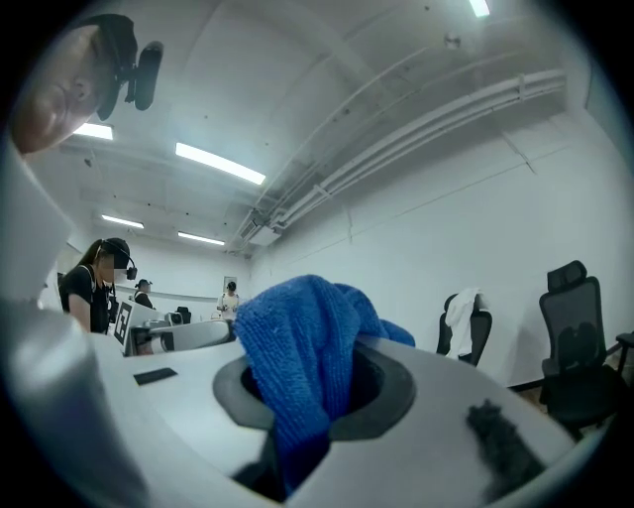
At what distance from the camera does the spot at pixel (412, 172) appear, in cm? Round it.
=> Around 164 centimetres
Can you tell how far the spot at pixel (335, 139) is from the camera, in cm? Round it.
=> Around 206 centimetres
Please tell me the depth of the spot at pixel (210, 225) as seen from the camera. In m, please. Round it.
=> Around 3.49 metres
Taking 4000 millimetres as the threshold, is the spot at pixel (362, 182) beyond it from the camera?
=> No
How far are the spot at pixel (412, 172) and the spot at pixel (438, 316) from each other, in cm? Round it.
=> Around 176 centimetres
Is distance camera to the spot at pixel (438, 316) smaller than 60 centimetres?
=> No
